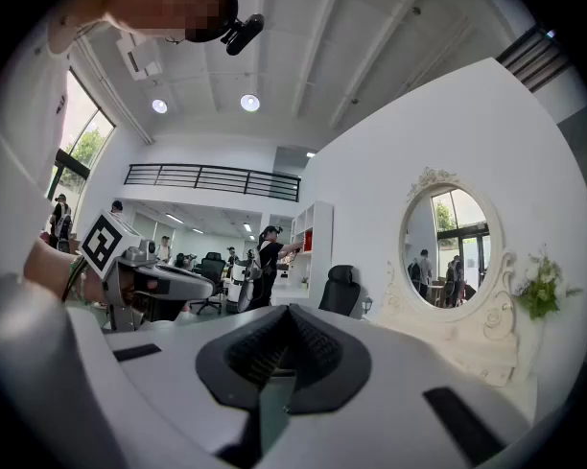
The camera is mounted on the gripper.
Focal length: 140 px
How far does the surface at <220, 268> lie from the point of view of this shot? Reply in plain English.
From where the picture was taken, the surface at <220, 268> is about 2.9 metres away.
How far off is the surface at <363, 110> from whoever took this picture? Reply in plain English.
The estimated depth of the surface at <363, 110> from the camera is 3.5 metres.
For this image, determine the depth of the surface at <174, 190>. Reply in plain English.
The picture puts the surface at <174, 190> at a depth of 3.5 metres.
From the camera, how far is the surface at <222, 200>? Reply in plain English.
The estimated depth of the surface at <222, 200> from the camera is 3.7 metres.
Depth estimate for the surface at <317, 196>, please. Reply in plain English.
The range from the camera to the surface at <317, 196> is 2.5 metres.
Find the distance between the surface at <222, 200> and the surface at <363, 110>. Reply in plain English.
Between the surface at <222, 200> and the surface at <363, 110>, the distance is 5.2 metres.
